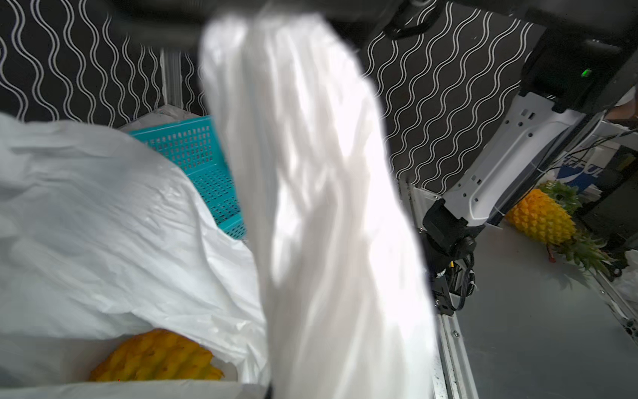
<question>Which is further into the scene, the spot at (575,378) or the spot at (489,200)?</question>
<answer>spot at (575,378)</answer>
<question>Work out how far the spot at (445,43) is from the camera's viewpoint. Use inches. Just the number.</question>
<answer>22.6</answer>
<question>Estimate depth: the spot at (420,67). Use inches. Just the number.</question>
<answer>24.0</answer>
